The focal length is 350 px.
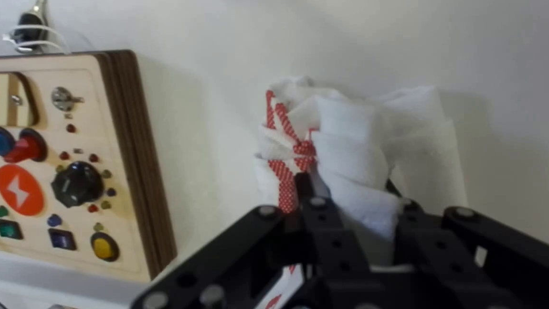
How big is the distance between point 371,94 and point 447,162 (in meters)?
0.05

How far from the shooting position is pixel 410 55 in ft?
0.52

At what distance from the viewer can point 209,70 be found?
19.5 centimetres

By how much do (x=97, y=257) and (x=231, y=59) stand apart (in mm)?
167

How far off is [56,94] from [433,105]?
0.20 metres

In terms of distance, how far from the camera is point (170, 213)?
245mm

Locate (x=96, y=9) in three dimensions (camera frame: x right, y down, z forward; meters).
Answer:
(-0.105, -0.086, 0.205)

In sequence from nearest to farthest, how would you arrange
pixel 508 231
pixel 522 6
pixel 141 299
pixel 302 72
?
pixel 141 299, pixel 508 231, pixel 522 6, pixel 302 72

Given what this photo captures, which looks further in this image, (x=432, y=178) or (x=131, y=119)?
(x=131, y=119)

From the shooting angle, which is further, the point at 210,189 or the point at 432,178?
the point at 210,189

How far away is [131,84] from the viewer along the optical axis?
8.17 inches

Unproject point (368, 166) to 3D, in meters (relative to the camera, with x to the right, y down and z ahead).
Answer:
(0.036, 0.005, 0.136)

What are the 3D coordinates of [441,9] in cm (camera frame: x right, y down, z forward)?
(7.1, -6.2, 14.8)

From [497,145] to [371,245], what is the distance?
0.272 feet

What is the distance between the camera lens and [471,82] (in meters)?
0.15

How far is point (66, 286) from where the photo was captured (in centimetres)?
28.7

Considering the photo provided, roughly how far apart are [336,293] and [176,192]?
17.7cm

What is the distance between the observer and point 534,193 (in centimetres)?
16.1

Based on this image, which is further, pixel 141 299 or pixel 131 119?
pixel 131 119

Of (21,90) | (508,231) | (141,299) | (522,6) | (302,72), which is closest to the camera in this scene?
(141,299)

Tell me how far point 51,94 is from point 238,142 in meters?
0.11

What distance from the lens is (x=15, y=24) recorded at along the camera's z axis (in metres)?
0.23

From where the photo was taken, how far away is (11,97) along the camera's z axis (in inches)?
8.21
